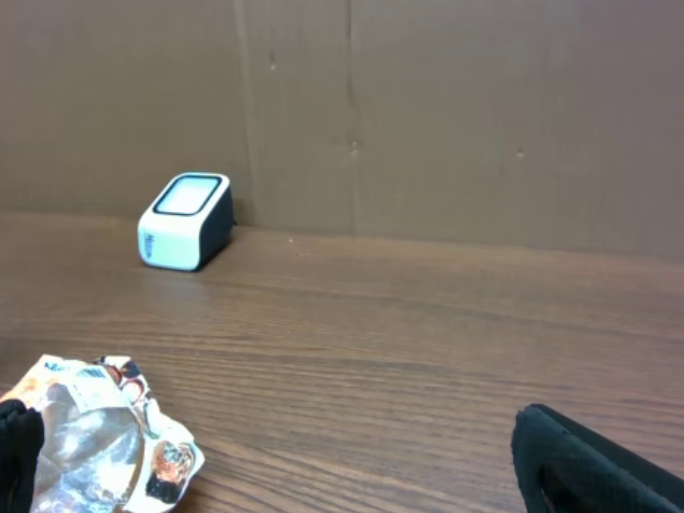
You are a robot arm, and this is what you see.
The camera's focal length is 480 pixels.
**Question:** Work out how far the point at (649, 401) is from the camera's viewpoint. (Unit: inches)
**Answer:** 14.7

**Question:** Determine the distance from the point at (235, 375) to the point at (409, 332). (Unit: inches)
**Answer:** 6.4

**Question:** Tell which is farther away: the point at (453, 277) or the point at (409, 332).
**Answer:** point at (453, 277)

